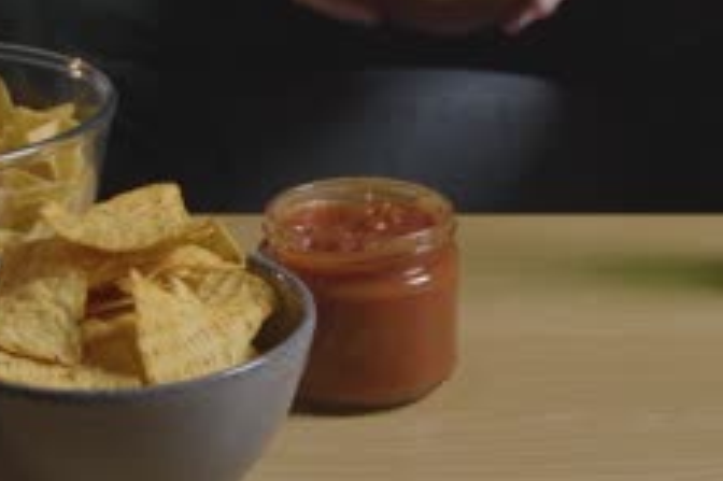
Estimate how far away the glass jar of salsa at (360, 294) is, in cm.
76.2
